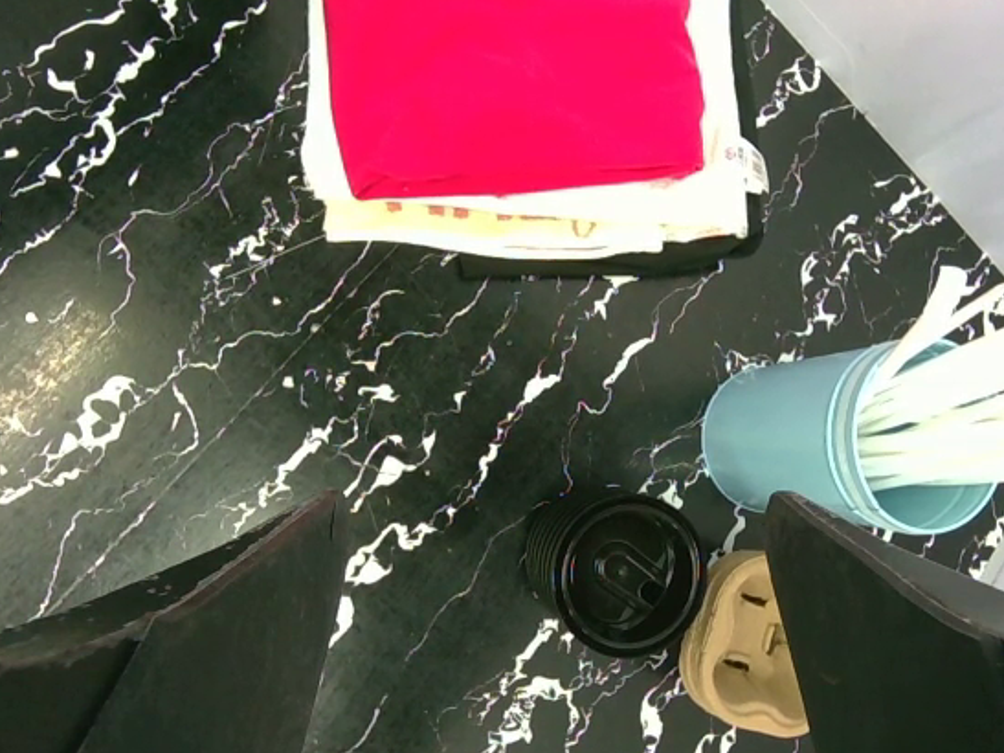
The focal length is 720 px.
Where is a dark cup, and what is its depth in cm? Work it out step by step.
Location: (615, 562)
Opposite edges: (615, 491), (615, 656)
Span in pixels = 656 - 491 = 165 px
True span ≈ 9.0 cm
Distance from the camera = focal length × true span / span in pixels = 720 × 9.0 / 165 = 39.3 cm
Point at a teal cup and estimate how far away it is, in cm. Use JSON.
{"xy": [779, 423], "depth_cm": 43.0}
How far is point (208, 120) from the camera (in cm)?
42.2
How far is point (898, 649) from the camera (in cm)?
9.1
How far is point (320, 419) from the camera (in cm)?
43.3
